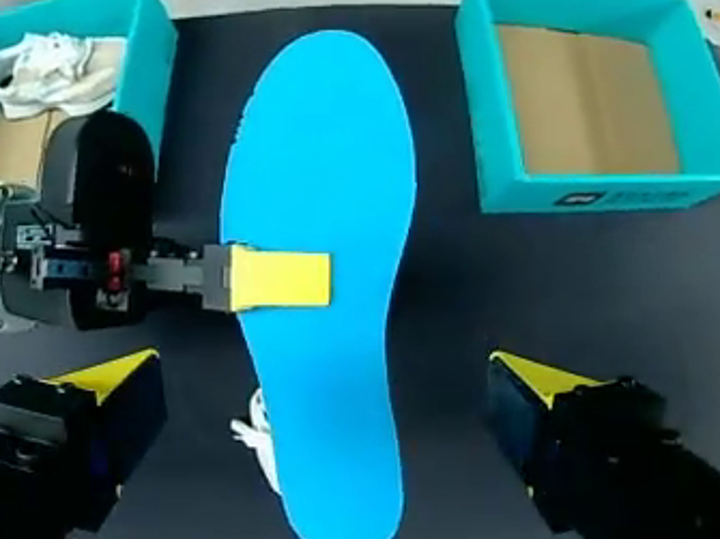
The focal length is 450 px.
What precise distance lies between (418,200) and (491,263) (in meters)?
0.123

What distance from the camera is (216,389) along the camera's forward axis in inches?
20.98

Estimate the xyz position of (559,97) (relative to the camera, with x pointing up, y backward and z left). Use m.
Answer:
(0.237, -0.576, -0.296)

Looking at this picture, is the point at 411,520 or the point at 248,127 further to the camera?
the point at 411,520

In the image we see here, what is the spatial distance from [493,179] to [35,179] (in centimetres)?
65.0

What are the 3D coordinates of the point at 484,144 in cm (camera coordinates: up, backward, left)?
(14.7, -52.0, -15.4)

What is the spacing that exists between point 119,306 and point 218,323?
366mm

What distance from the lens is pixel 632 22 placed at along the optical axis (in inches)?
21.42

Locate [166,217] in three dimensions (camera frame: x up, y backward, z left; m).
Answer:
(0.063, -0.554, 0.254)

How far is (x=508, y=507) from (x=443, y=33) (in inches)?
26.50

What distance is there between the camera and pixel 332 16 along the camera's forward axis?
0.589 m

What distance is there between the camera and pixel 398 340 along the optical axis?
1.790ft

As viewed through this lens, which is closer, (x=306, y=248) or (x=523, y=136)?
(x=306, y=248)

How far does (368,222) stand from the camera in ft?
0.621

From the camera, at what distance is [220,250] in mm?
174

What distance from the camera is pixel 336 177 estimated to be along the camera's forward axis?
0.630 ft

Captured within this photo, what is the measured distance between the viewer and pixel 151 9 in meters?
0.470

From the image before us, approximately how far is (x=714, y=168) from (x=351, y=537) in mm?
644

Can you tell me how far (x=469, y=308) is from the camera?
552 mm

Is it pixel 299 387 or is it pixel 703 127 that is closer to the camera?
pixel 299 387

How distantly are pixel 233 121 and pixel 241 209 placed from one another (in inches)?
16.71
